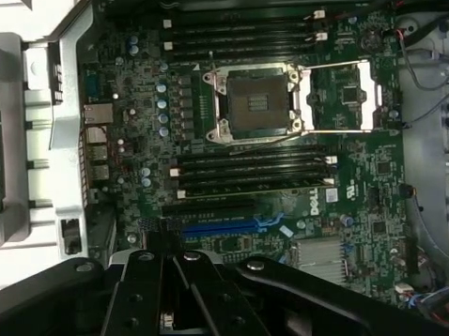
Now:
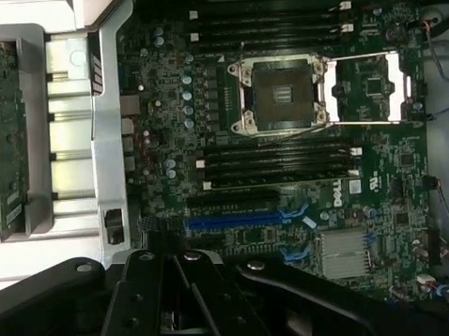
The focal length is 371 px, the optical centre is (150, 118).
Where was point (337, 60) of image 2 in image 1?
[312, 68]
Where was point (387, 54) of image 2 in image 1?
[359, 63]
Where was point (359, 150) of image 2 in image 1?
[334, 159]
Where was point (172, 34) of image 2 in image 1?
[147, 42]
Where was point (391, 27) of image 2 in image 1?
[365, 36]
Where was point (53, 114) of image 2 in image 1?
[30, 123]
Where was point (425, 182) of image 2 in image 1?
[402, 190]
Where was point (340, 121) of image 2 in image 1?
[315, 129]
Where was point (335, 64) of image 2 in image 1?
[310, 72]
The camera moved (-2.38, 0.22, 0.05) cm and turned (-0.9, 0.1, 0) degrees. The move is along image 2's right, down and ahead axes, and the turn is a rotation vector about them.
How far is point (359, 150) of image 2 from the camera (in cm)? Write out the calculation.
Match in image 1: (334, 159)
Lens distortion: small
With the camera's turn undone = (334, 159) rotated by (0.9, -0.1, 0) degrees = (333, 153)
Parallax in x = 333 - 359 = -26 px
Pixels from centre = 333 - 150 = 183 px
Depth = (focal length * move right - pixels from centre * move ahead) / parallax = (371 * (-2.38) - 183 * 0.05) / (-26) = (-882.98 - 9.15) / (-26) = -892.13 / (-26) = 34.3 cm
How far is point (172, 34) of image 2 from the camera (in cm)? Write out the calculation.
Match in image 1: (147, 42)
Lens distortion: small
With the camera's turn undone = (147, 42) rotated by (0.9, -0.1, 0) degrees = (146, 36)
Parallax in x = 146 - 172 = -26 px
Pixels from centre = 146 - 150 = -4 px
Depth = (focal length * move right - pixels from centre * move ahead) / parallax = (371 * (-2.38) - (-4) * 0.05) / (-26) = (-882.98 - (-0.2)) / (-26) = -882.78 / (-26) = 34.0 cm
